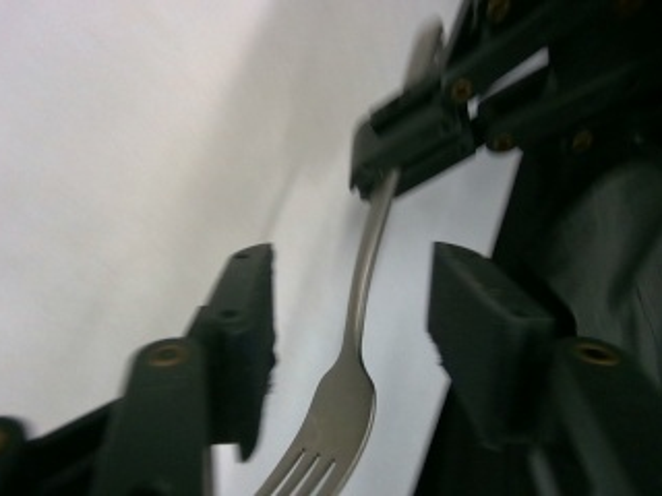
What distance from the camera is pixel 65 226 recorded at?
16.5 cm

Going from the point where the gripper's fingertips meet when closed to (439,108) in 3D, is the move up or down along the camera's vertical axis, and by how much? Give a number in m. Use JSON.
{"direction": "up", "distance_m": 0.049}

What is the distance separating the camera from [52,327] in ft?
0.526

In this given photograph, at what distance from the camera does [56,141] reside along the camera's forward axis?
167 millimetres

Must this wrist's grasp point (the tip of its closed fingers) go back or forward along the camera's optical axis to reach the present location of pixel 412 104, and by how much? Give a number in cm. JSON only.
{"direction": "forward", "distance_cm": 2.8}

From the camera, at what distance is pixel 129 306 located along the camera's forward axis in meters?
0.167

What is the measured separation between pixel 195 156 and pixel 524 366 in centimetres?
14.7

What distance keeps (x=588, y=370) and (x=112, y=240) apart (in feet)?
0.523

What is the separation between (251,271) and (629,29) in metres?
0.112

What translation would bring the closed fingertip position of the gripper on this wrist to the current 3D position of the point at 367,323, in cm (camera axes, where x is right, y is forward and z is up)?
(0.9, 7.4, -2.4)

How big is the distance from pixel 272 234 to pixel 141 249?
51 millimetres

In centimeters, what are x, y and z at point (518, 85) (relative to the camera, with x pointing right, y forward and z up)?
(5.5, 13.3, 4.8)

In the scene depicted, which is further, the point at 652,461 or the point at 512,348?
the point at 512,348

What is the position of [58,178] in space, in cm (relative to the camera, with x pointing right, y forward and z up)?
(-10.3, 16.6, 2.6)

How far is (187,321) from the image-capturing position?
0.171m

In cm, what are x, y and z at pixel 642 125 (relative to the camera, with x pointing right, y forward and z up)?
(8.7, 12.7, 3.4)

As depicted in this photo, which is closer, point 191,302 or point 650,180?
point 191,302

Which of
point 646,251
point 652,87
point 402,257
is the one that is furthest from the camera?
point 646,251

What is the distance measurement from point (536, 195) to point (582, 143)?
16.5cm

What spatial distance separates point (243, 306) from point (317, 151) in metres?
0.124

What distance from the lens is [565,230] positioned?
275 mm

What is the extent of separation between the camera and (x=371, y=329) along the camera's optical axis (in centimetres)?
18.7

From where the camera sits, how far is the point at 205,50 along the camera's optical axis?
7.27 inches

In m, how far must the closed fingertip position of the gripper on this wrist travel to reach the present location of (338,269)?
0.073

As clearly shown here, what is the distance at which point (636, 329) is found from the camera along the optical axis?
267mm

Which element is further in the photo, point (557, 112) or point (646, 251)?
point (646, 251)

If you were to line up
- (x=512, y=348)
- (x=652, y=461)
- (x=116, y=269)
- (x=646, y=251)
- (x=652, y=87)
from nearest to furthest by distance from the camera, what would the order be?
1. (x=652, y=461)
2. (x=512, y=348)
3. (x=652, y=87)
4. (x=116, y=269)
5. (x=646, y=251)
